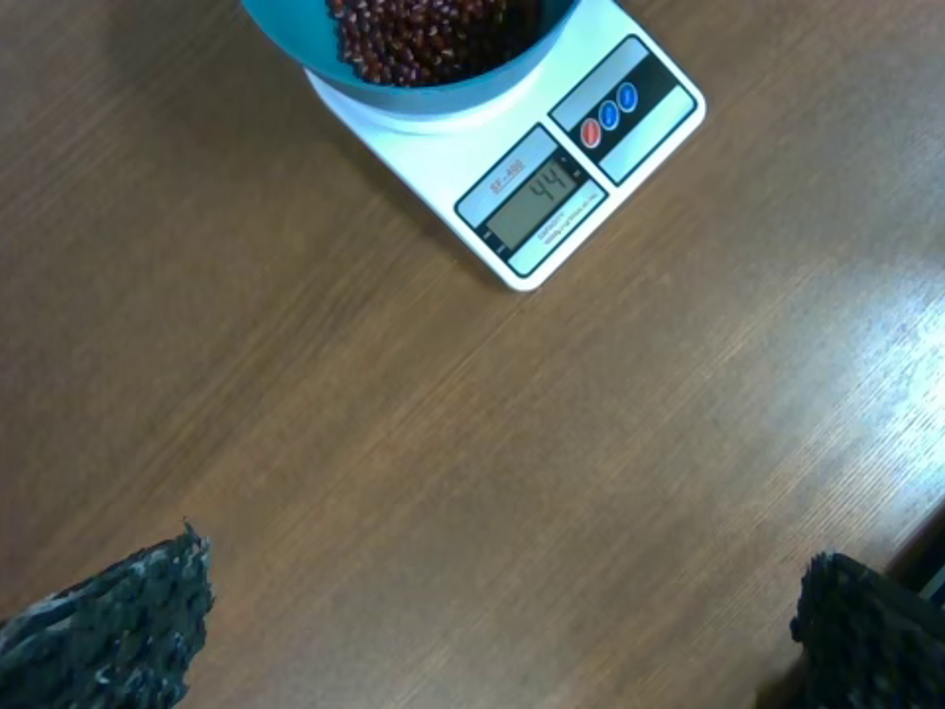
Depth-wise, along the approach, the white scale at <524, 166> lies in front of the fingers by 287 mm.
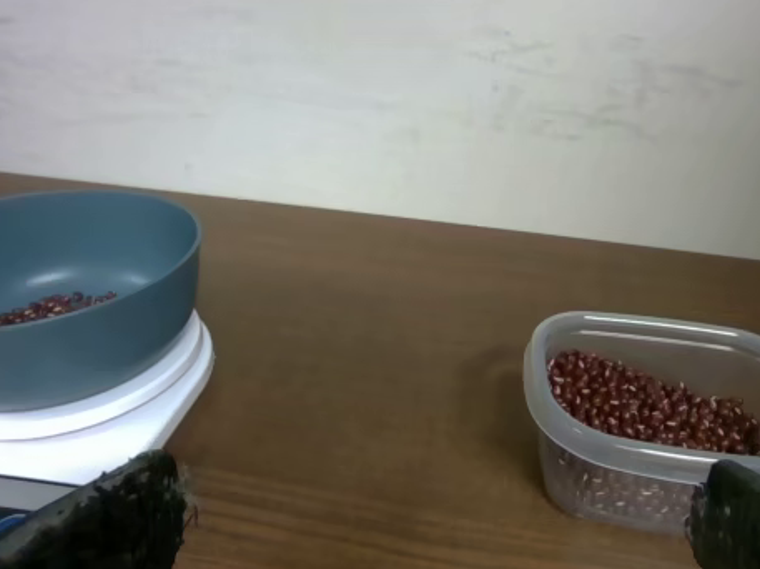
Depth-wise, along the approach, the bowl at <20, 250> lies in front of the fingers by 254 mm.
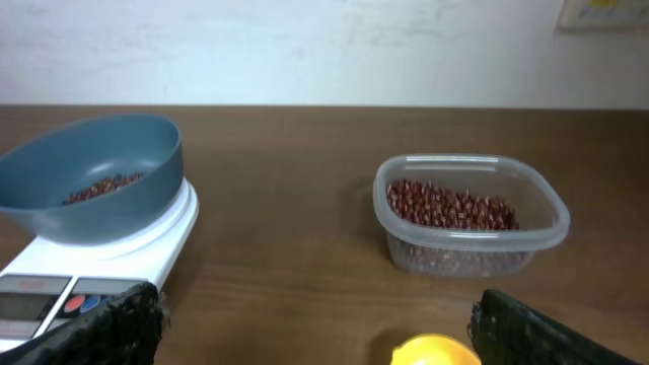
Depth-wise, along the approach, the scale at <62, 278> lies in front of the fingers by 162 mm.
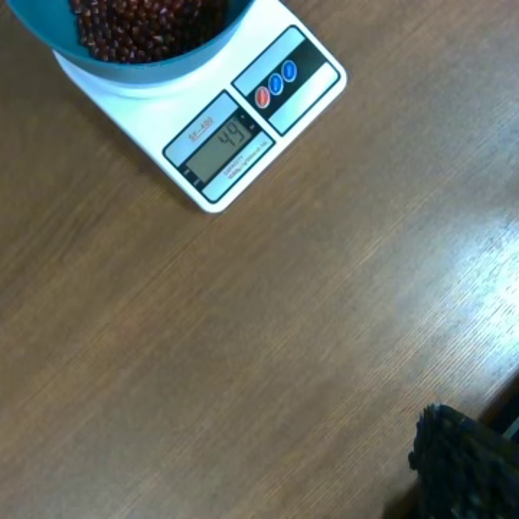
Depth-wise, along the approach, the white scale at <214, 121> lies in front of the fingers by 287 mm.
